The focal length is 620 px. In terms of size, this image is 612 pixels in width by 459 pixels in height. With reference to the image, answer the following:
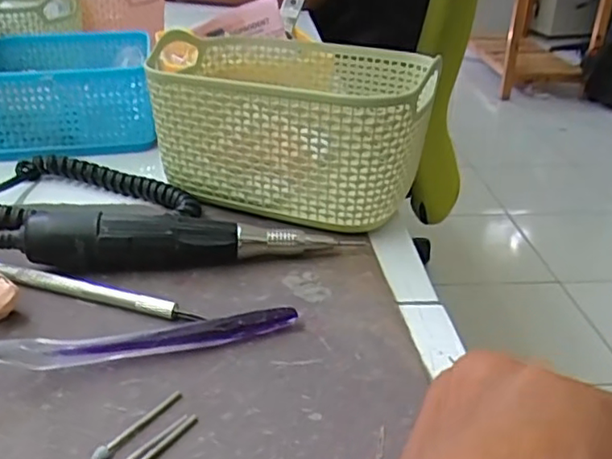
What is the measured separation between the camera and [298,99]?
315mm

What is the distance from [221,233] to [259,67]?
0.171 meters

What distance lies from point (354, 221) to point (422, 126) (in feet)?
0.220

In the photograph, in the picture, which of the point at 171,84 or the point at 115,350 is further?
the point at 171,84

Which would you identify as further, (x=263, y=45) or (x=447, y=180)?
(x=447, y=180)

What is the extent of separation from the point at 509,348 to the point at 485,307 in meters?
0.162

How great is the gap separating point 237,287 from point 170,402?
8.3 cm

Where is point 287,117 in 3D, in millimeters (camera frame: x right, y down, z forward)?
(-10, -59, 325)

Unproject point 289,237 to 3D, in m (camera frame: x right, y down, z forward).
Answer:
(-0.009, 0.004, 0.326)

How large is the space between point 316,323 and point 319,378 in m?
0.037

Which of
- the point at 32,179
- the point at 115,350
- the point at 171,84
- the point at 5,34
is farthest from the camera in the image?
the point at 5,34

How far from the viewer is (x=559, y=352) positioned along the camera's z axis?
1902 millimetres

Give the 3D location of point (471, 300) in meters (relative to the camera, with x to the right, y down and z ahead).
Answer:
(0.465, 0.201, 1.773)

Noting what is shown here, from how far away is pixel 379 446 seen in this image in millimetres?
222

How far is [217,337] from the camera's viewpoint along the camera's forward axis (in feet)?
0.866

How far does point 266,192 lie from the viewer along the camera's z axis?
13.87 inches

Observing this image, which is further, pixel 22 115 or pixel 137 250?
pixel 22 115

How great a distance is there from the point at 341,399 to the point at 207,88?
0.590ft

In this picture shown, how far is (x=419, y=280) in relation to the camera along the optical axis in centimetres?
32.1

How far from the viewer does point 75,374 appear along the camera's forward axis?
247 mm

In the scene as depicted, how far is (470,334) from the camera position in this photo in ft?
5.999

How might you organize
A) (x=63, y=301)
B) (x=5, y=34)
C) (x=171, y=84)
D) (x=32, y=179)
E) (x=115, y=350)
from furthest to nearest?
(x=5, y=34)
(x=32, y=179)
(x=171, y=84)
(x=63, y=301)
(x=115, y=350)

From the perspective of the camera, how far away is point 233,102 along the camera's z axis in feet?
1.084
